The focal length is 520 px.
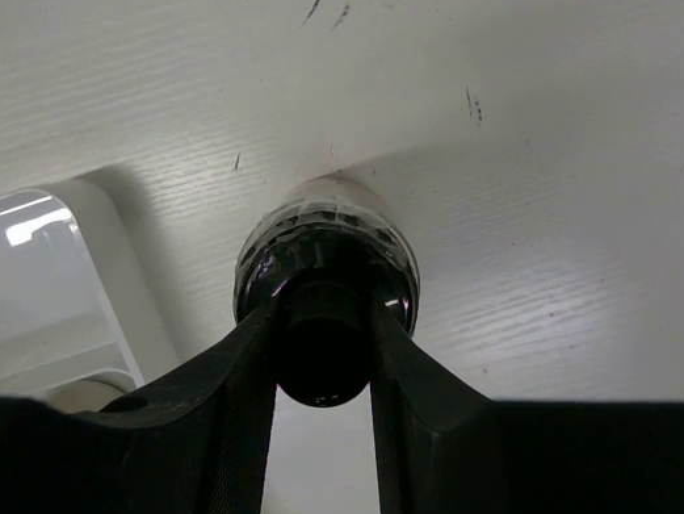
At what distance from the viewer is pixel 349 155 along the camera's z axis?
25.2 centimetres

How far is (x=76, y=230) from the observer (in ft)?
0.71

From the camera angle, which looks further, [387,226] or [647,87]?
[647,87]

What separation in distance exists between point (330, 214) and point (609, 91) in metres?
0.17

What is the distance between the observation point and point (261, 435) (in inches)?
4.59

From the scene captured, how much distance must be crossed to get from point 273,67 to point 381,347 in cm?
17.8

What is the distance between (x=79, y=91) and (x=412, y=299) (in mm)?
194

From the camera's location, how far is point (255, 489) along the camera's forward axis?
0.10 meters

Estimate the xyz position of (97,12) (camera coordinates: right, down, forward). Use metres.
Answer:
(-0.114, -0.114, 0.235)

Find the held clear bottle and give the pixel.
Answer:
(327, 224)

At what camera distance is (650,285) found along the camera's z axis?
0.27 metres

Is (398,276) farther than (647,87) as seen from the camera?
No

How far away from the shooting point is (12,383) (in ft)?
0.90

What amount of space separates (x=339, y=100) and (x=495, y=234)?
0.339 ft

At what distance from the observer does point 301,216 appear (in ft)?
0.53

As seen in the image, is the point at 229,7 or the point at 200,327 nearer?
the point at 229,7

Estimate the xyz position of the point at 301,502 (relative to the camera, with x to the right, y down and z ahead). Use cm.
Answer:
(-2.3, 14.1, 29.9)

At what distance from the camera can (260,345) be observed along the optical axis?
0.367ft
